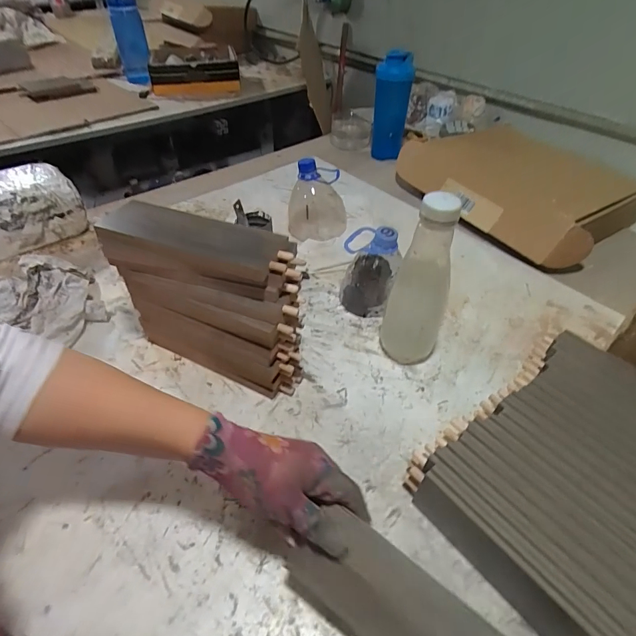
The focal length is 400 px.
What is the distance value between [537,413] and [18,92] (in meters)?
2.073

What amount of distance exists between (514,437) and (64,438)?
40.3cm

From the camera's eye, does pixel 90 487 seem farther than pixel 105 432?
Yes

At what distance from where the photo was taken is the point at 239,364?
0.493 m

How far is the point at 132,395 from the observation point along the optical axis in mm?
330

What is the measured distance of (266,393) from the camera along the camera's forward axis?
50.2cm

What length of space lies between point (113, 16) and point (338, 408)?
7.657 ft

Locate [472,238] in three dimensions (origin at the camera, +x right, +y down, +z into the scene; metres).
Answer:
(0.293, -0.151, 0.758)

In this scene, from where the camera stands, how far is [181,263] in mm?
434

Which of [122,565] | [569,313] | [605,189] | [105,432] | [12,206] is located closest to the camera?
[105,432]

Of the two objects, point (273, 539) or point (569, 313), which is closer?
point (273, 539)

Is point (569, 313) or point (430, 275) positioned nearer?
point (430, 275)

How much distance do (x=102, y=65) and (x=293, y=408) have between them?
248.5 cm

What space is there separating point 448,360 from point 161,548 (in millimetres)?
404

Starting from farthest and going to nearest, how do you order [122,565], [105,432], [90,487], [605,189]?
[605,189], [90,487], [122,565], [105,432]

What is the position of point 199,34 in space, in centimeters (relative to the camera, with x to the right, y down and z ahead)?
(-67.2, -161.5, 227.8)

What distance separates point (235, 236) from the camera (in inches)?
16.64

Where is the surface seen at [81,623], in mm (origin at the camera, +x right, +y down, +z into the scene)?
(-199, 257, 337)

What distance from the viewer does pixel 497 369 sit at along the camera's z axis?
0.543m

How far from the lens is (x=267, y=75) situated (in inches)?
80.82

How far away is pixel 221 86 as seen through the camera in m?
1.672

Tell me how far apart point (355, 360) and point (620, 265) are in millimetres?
553

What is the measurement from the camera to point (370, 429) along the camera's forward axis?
1.567 ft
